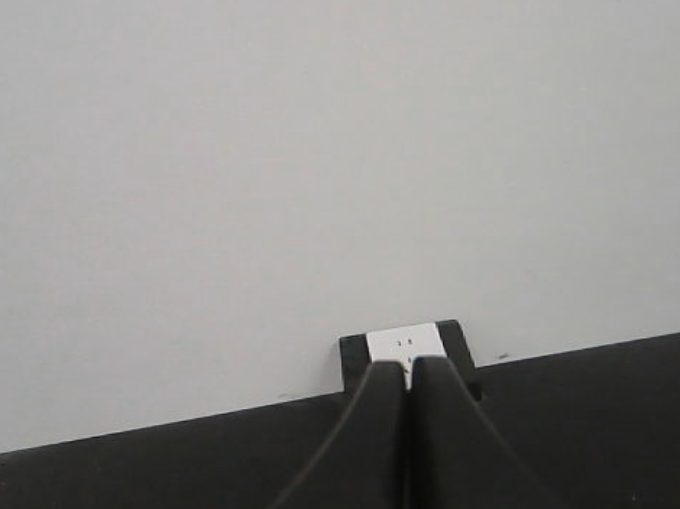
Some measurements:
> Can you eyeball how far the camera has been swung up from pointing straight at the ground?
76°
